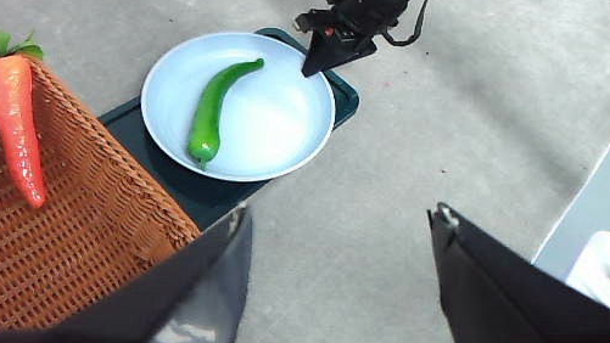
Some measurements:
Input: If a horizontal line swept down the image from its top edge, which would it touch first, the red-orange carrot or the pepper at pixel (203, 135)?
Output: the red-orange carrot
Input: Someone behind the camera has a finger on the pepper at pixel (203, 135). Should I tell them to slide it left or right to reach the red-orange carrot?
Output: left
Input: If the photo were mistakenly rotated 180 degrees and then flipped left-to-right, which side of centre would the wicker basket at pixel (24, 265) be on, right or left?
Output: left
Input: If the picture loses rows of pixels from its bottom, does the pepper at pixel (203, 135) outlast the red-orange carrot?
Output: no
